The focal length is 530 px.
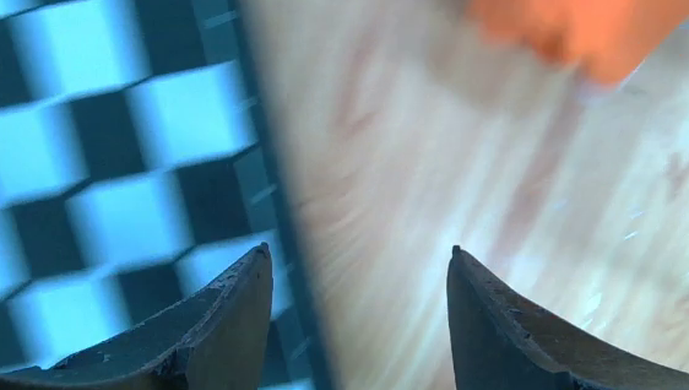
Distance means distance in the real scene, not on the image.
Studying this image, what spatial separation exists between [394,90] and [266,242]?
0.089 m

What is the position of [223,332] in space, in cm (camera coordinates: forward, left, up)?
(9.1, 2.1, -2.4)

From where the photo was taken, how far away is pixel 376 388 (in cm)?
26.3

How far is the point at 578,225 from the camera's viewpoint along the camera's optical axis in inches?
9.99

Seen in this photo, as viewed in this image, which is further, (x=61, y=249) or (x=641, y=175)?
(x=641, y=175)

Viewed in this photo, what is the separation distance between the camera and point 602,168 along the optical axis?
25.0 cm

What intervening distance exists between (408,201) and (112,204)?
0.425 ft

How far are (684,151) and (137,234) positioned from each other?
0.256 meters

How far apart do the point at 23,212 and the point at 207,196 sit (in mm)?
76

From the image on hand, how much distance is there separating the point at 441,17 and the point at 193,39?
4.27 inches

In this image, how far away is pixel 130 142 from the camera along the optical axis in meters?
0.220

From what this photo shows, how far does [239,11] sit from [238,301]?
147mm

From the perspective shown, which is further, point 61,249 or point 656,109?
point 656,109

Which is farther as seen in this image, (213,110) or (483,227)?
(483,227)

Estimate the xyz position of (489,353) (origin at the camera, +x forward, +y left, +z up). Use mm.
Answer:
(97, -27, -29)

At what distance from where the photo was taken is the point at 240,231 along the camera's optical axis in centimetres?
22.7

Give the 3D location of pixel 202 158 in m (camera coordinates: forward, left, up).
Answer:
(0.222, 0.058, 0.015)

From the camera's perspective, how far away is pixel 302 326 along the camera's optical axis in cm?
23.5

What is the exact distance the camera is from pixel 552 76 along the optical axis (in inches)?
9.55

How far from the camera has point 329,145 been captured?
0.244 metres

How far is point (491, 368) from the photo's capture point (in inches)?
3.75
